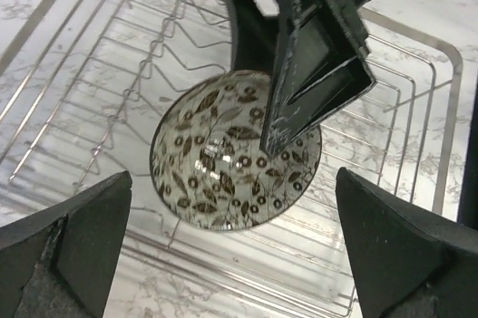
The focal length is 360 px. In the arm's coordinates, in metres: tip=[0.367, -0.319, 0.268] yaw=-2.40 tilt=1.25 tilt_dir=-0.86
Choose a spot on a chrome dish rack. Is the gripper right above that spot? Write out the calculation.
Chrome dish rack: pixel (135, 13)
Going straight down, the gripper lands at: (220, 217)
Offset right in the picture ≈ -0.108 m
Offset up in the picture ≈ 0.276 m
Picture right, in the arm's axes = (cos(yaw), sin(yaw)) = (cos(-2.40), sin(-2.40)) = (-0.737, -0.675)
Picture up, in the arm's axes = (-sin(yaw), cos(yaw)) = (0.675, -0.737)
Move = offset right × picture right + offset up × picture up = -0.108 × (-0.737, -0.675) + 0.276 × (0.675, -0.737) = (0.266, -0.131) m
Goal = tip + move = (0.367, -0.319) + (0.266, -0.131) = (0.633, -0.450) m
Distance to move = √(0.266² + (-0.131)²) = 0.297 m
Lined up (within 0.02 m)? 0.297 ≥ 0.02, so no
